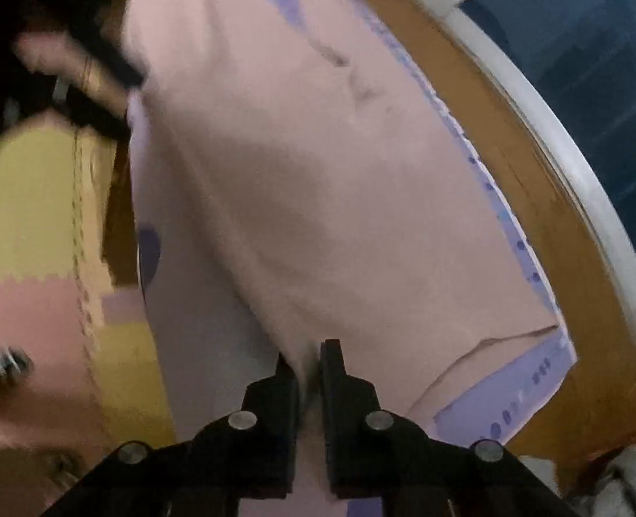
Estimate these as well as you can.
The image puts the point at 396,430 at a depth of 0.070 m.
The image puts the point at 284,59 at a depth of 0.249 m.
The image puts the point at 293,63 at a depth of 0.253 m.
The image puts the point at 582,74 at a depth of 0.384 m.
